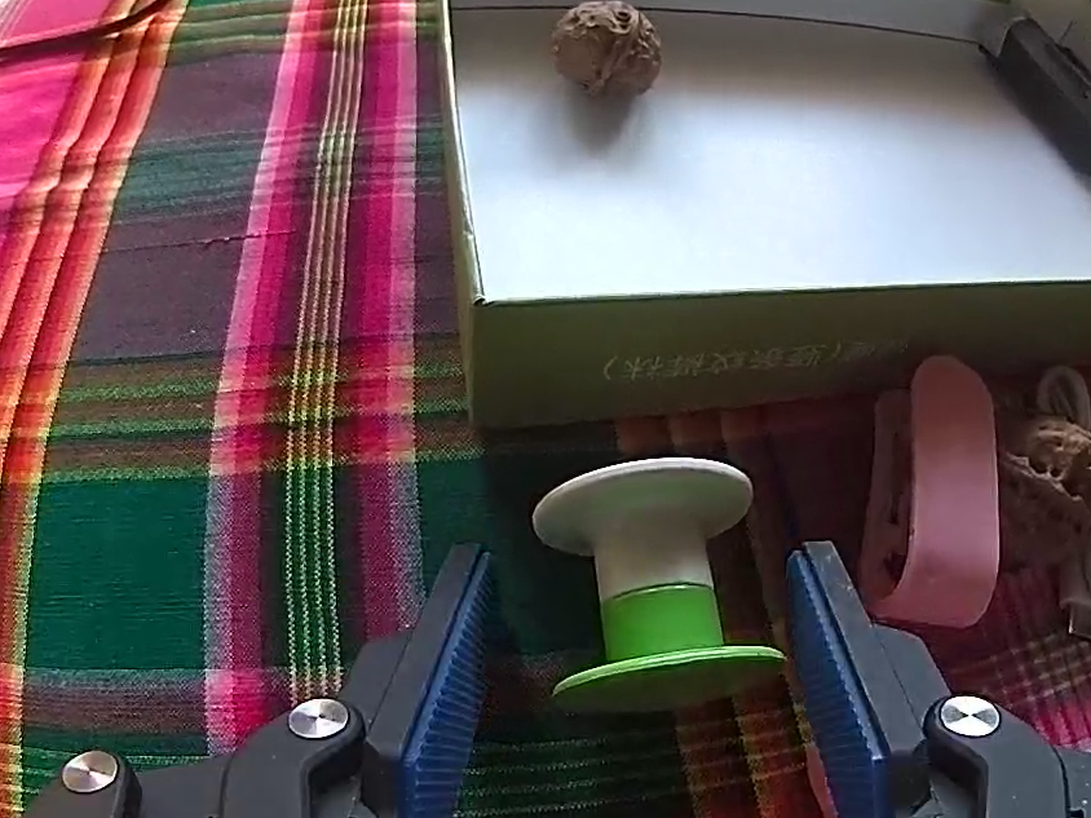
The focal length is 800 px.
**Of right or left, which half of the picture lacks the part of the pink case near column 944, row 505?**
left

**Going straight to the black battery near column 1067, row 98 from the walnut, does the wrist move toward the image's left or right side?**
right

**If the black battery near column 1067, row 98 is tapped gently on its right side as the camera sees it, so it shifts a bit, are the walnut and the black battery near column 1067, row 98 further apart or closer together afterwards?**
closer together

